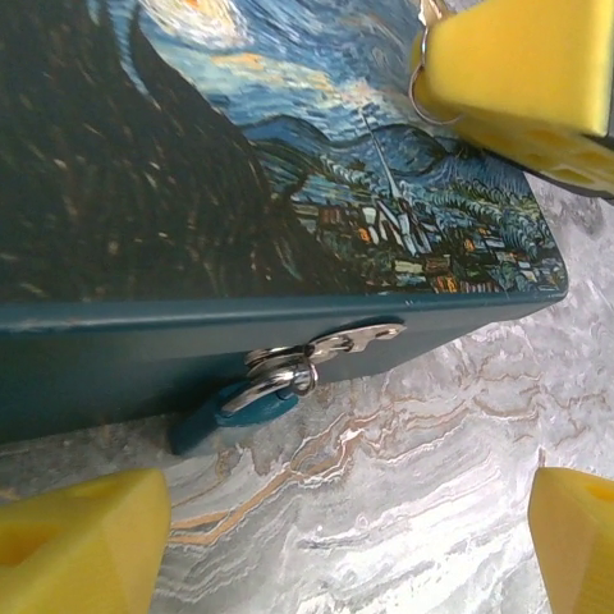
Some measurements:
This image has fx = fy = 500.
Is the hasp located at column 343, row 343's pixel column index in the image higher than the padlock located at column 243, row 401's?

yes

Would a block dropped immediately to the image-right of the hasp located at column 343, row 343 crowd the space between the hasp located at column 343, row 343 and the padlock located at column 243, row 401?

no

